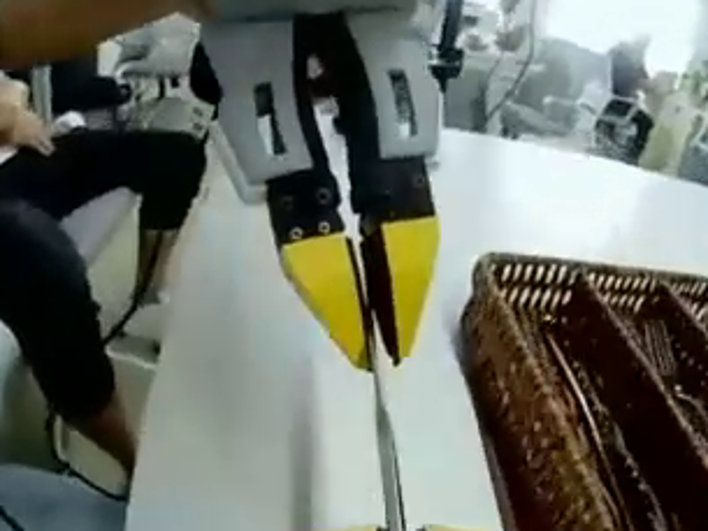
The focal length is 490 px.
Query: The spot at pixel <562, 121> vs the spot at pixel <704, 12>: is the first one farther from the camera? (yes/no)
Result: no
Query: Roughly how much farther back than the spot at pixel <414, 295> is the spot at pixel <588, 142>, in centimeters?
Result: 303
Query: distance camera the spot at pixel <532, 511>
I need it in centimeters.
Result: 20
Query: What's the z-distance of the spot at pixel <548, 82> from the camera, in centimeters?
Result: 293
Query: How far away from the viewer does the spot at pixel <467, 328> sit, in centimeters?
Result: 32
